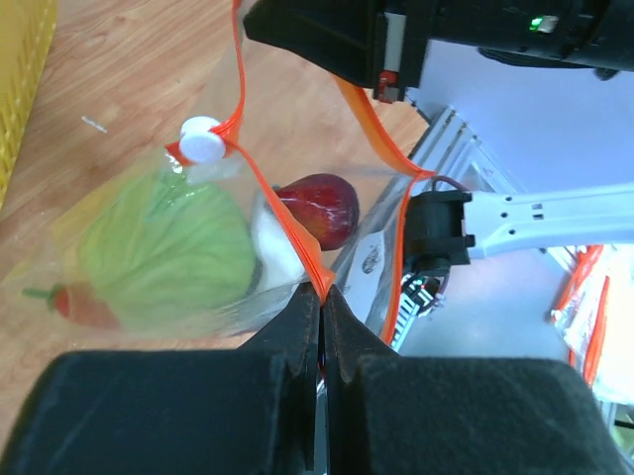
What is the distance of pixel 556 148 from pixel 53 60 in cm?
70.6

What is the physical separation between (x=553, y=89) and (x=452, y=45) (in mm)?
165

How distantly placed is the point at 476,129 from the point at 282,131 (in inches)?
14.84

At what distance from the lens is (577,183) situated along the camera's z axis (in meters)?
0.66

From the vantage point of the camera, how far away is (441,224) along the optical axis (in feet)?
1.32

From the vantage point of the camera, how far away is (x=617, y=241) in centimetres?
34.9

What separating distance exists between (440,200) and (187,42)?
1.161 feet

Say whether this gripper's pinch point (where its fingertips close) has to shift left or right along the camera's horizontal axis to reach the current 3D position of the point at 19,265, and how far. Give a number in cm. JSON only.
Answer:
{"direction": "left", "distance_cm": 26.8}

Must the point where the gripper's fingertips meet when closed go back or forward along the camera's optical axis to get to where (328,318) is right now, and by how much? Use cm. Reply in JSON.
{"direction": "back", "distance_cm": 4.5}

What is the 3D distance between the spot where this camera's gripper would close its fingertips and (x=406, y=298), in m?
0.40

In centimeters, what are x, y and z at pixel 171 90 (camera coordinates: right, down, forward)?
(-17.4, -17.3, 44.1)

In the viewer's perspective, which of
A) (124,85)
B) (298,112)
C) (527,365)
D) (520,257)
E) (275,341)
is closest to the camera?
(527,365)

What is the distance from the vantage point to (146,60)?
1.425 ft

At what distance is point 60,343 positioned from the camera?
0.34 metres

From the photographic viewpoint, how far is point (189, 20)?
47.2 cm

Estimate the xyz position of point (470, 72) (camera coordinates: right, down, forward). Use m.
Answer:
(0.235, -0.269, 0.614)

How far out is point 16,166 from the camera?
0.35 meters

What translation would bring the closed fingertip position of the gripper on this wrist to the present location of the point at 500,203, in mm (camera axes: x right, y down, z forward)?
(177, -56, 234)

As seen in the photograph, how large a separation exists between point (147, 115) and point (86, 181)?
0.10m

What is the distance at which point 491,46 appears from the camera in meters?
0.16

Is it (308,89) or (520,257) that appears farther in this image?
(520,257)

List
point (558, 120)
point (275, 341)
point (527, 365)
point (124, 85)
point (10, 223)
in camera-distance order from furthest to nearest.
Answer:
point (558, 120), point (124, 85), point (10, 223), point (275, 341), point (527, 365)

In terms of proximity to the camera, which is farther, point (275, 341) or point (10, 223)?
point (10, 223)

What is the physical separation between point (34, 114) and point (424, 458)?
467 millimetres

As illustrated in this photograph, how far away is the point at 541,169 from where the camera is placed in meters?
0.68

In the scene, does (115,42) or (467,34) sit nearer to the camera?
(467,34)

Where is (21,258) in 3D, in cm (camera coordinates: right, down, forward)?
(-26.8, 1.6, 33.9)
